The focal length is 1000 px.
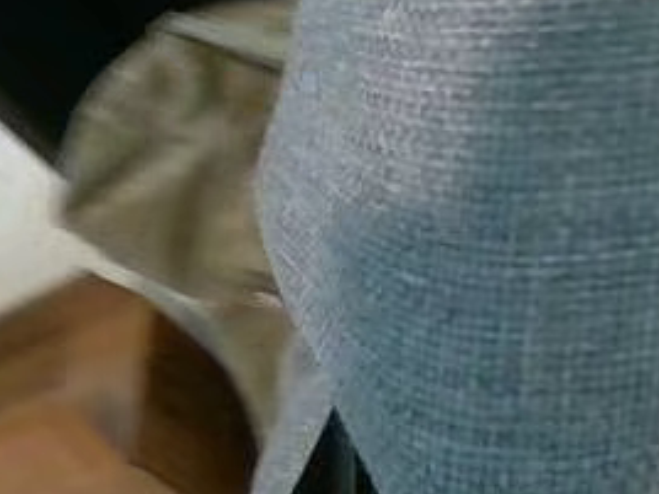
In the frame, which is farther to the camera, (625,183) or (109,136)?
(109,136)

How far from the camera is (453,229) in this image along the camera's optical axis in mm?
61

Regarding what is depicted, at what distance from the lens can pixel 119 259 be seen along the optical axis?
62.0 cm

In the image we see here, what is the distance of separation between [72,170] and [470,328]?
23.65 inches

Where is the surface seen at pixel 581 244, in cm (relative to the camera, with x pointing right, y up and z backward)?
(1.5, 0.0, -5.8)

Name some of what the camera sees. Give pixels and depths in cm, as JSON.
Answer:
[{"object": "grey fabric", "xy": [576, 254], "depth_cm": 5.8}]

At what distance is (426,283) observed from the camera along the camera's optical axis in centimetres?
6.2

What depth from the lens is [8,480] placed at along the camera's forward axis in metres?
0.823

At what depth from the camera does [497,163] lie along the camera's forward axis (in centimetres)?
6.0

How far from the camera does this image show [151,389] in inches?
34.52

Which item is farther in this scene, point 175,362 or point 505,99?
point 175,362

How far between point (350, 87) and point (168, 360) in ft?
2.825

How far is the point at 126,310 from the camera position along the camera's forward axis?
889 millimetres

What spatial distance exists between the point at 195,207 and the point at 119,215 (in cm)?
4.5

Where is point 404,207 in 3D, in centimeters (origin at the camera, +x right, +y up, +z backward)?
(0.5, 0.3, -6.4)

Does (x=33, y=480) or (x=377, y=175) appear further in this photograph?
(x=33, y=480)

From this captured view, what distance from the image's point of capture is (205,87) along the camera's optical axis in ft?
1.992
